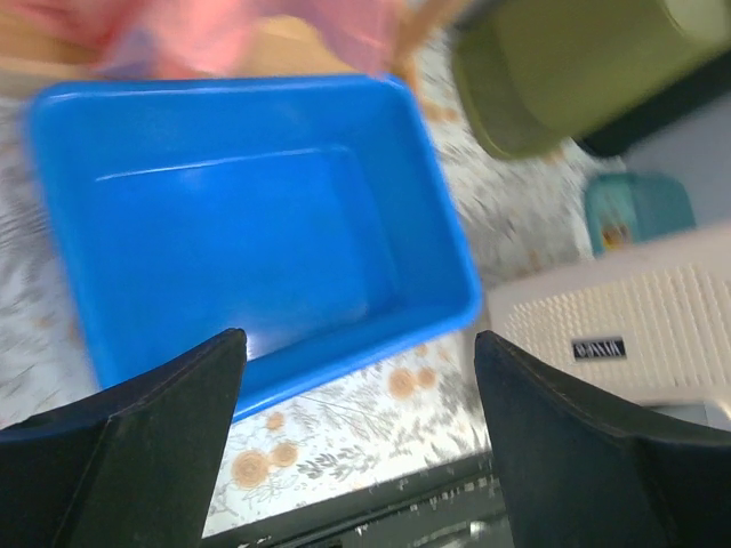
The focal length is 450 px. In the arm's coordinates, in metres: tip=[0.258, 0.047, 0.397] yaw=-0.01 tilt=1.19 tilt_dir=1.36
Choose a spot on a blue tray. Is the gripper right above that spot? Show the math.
Blue tray: pixel (278, 208)
Where the gripper would land: (201, 380)
Offset right in the picture ~ 0.070 m
Offset up in the picture ~ 0.212 m
Picture right, in the arm's axes = (cos(yaw), sin(yaw)) = (cos(-0.01), sin(-0.01)) = (1.000, -0.010)
Picture up, in the arm's axes = (-sin(yaw), cos(yaw)) = (0.010, 1.000)
Move = offset right * picture right + offset up * picture up = 0.070 * (1.000, -0.010) + 0.212 * (0.010, 1.000) = (0.072, 0.211) m
New position = tip + move = (0.258, 0.047) + (0.072, 0.211) = (0.330, 0.258) m
Distance to move = sqrt(0.072**2 + 0.211**2) = 0.223 m
Lined up (within 0.02 m)? 0.223 >= 0.02, so no
